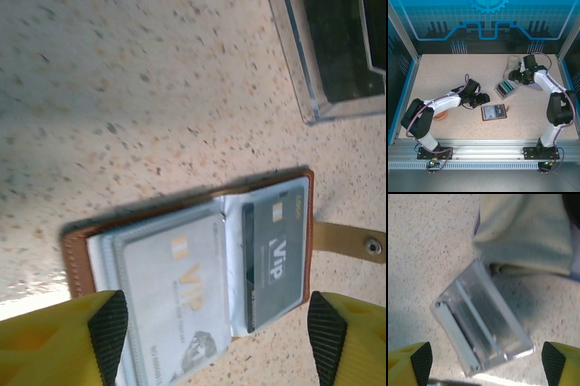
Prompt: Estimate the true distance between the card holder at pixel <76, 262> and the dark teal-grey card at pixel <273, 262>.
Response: Roughly 116 mm.

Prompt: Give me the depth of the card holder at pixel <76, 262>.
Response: Roughly 135 mm.

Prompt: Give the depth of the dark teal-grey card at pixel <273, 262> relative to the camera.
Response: Roughly 193 mm.

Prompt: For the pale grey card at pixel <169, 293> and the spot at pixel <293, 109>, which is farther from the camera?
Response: The spot at pixel <293, 109>.

